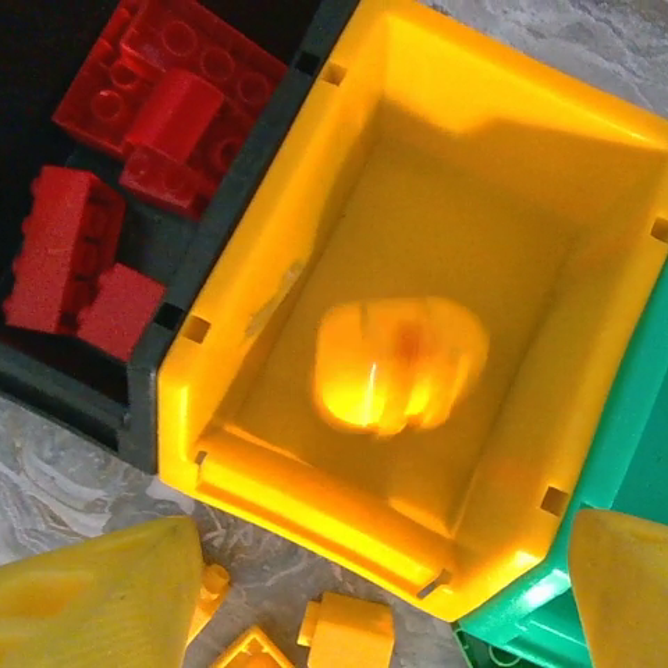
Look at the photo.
- In photo terms, if a rope tied to the black bin seen at (31,373) is pulled leftwards, does the black bin seen at (31,373) move toward the centre or away from the centre?
a) away from the centre
b) toward the centre
- a
- Cropping away the half of the image without the part of the black bin seen at (31,373), which half would be kept, right or left?
a) right
b) left
- b
